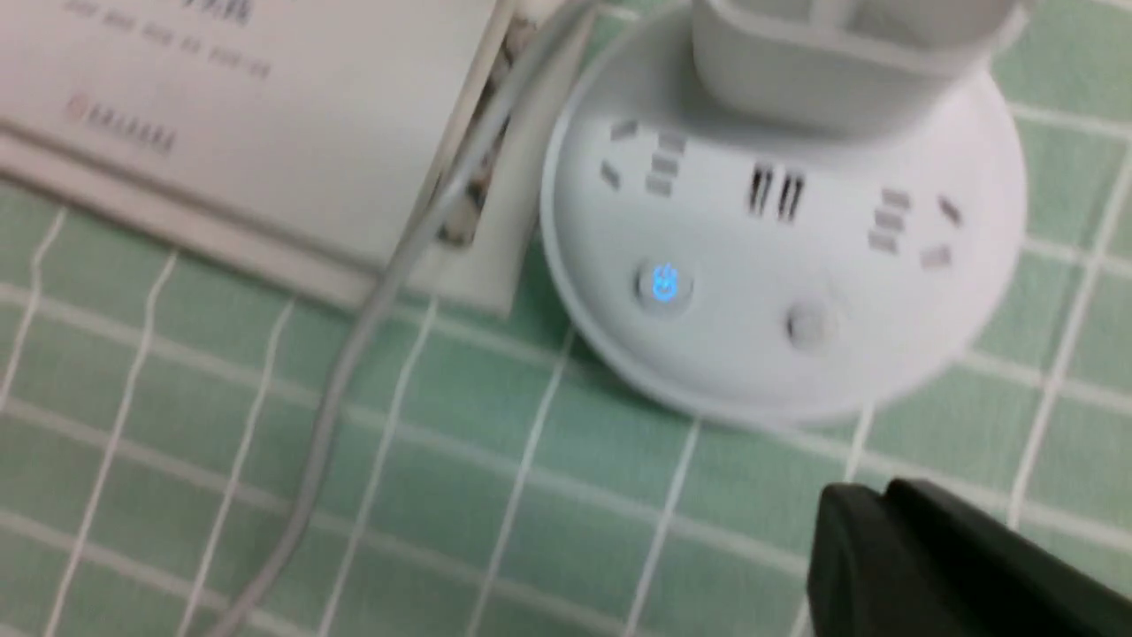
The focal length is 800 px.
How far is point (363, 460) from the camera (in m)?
0.268
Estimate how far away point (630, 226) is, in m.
0.229
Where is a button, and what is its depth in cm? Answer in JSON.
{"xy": [666, 280], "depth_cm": 22.6}
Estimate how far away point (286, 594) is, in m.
0.270
